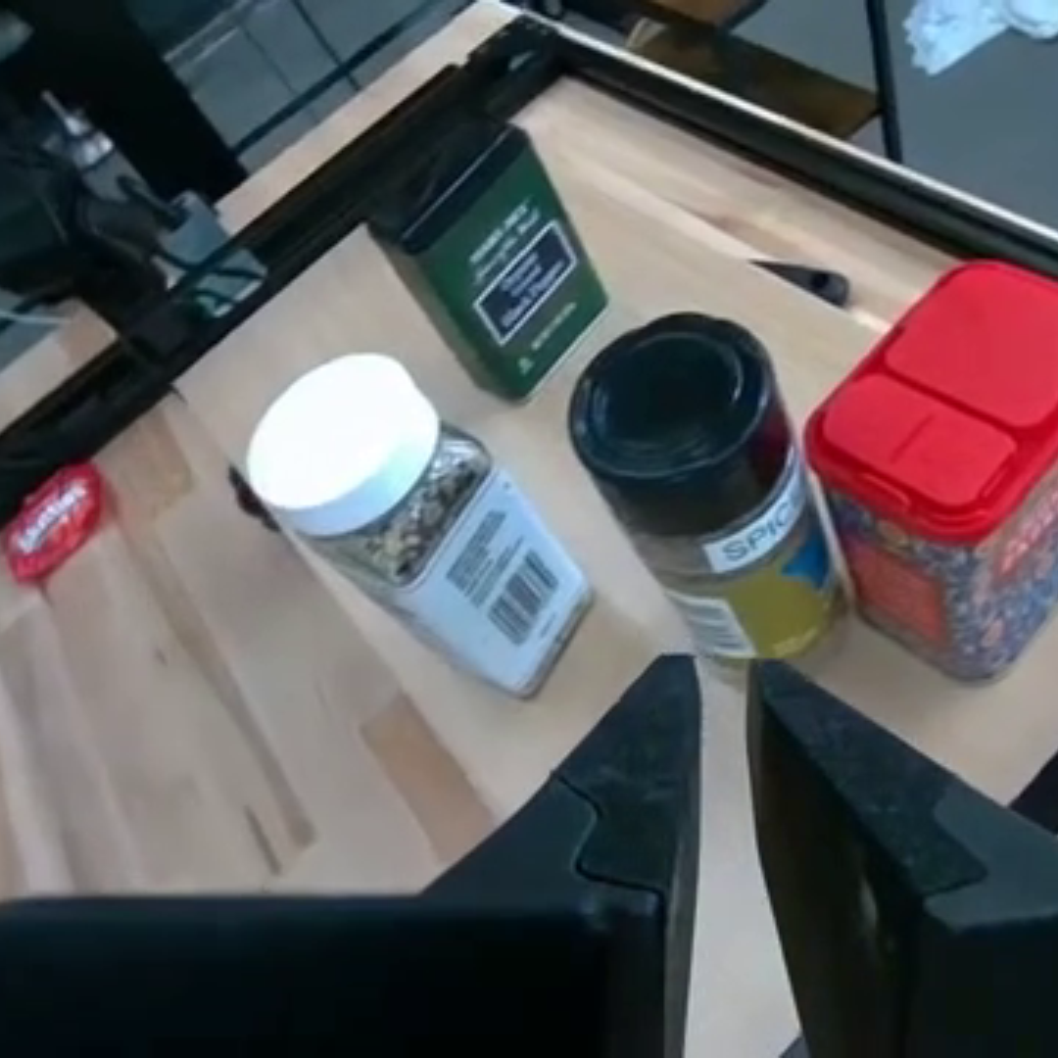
(1) If the black-capped jar at (700, 468) is dragged toward the white-capped jar at (412, 515), which side of the black-capped jar at (700, 468) trails, right or left?
Solution: right
(2) If you scanned the image starting at its right edge, which would you reach last, the black-capped jar at (700, 468) or the red-capped jar at (968, 468)?
Solution: the black-capped jar
(3) Supposing the image were spun a quarter turn four times, would the red-capped jar at (968, 468) lie to the left or right of the white-capped jar at (412, 515)?
Solution: right
